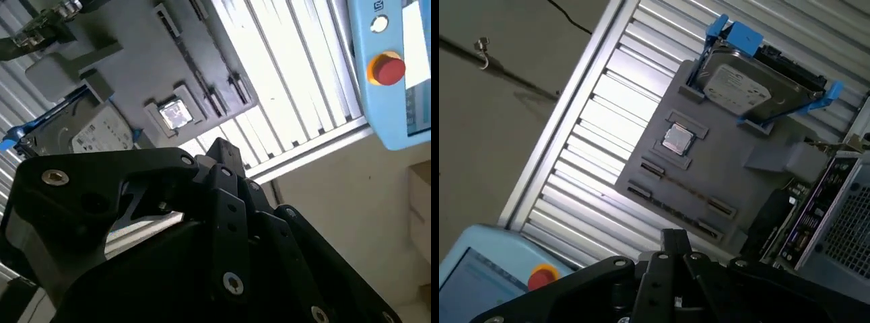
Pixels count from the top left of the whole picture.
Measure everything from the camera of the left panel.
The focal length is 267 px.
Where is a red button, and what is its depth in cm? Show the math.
Position in the image: (387, 69)
Endpoints: (385, 84), (392, 58)
Apparent span = sqrt((392 - 385)^2 + (84 - 58)^2) = 27 px
True span: about 2.8 cm
Depth = focal length * true span / apparent span = 267 * 2.8 / 27 = 27.7 cm
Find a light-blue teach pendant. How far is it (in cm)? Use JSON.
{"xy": [387, 40], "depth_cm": 28.8}
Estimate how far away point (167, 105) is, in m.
0.34
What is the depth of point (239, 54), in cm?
32.7
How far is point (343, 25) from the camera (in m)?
0.31
